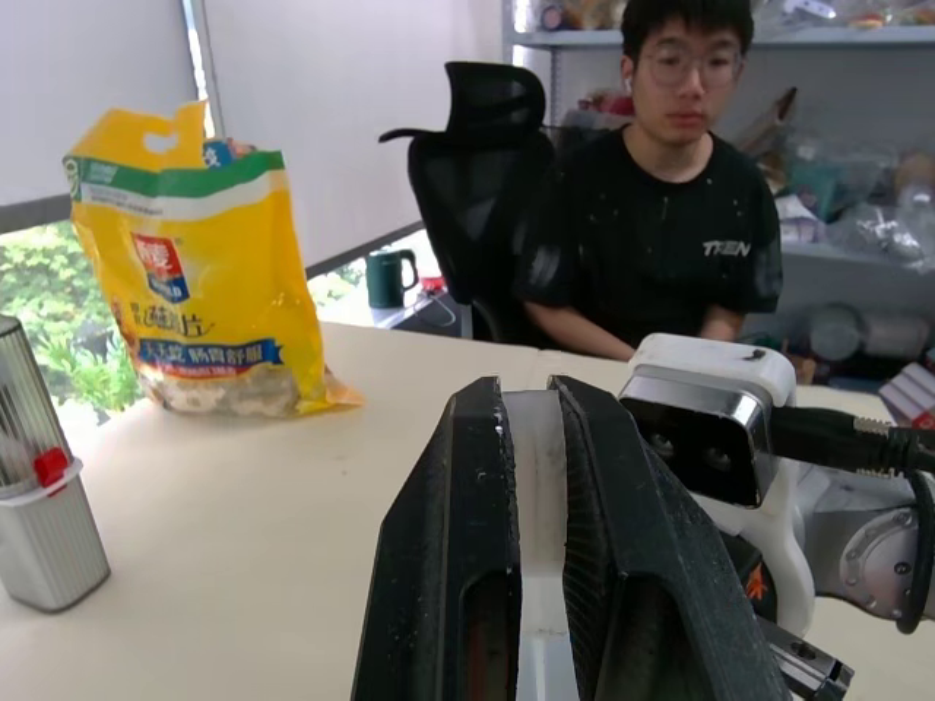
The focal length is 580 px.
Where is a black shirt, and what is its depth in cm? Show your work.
Pixel: (624, 247)
Opposite edges: (527, 231), (779, 250)
Apparent size = sqrt((779 - 527)^2 + (250 - 231)^2) = 253 px
Real size: about 43.9 cm
Depth = focal length * real size / apparent size = 580 * 43.9 / 253 = 100.6 cm
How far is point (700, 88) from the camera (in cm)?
82.4
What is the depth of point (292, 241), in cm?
51.1
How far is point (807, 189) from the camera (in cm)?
138.2
